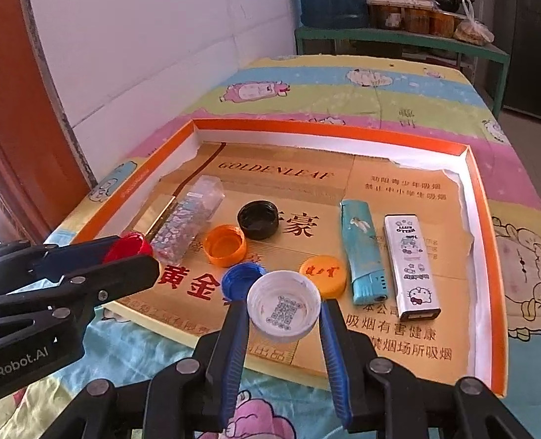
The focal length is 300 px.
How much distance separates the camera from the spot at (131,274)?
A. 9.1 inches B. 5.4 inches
B. 5.4 inches
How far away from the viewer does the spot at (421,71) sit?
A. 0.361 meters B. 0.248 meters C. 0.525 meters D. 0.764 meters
C. 0.525 meters
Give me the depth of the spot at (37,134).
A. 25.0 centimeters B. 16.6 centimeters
A. 25.0 centimeters
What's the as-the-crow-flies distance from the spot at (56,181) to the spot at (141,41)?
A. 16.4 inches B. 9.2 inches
B. 9.2 inches
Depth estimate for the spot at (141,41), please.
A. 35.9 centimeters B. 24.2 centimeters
A. 35.9 centimeters
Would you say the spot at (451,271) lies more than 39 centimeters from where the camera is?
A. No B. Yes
A. No
